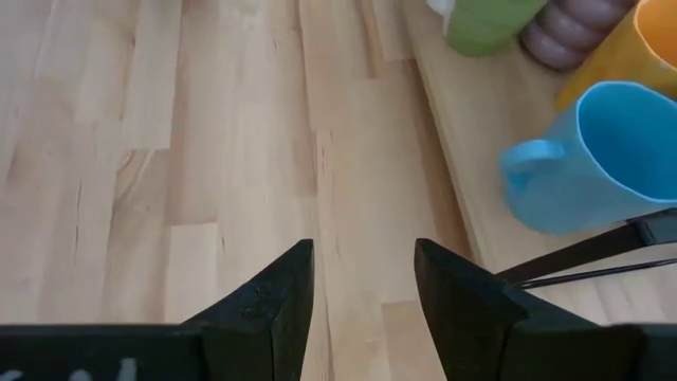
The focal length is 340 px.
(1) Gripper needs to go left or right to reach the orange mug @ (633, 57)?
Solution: Hmm, right.
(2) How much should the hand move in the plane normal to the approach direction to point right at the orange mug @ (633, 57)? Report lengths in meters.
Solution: You'd move 0.210 m to the right and 0.061 m up.
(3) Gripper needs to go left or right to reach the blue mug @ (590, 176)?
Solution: Hmm, right.
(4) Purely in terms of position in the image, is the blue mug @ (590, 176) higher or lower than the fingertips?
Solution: In the image, the blue mug @ (590, 176) appears higher than the fingertips.
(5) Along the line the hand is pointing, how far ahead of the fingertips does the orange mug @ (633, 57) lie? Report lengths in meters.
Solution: Approximately 0.177 m.
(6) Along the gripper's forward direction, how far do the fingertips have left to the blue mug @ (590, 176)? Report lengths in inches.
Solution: Still 4.1 in.
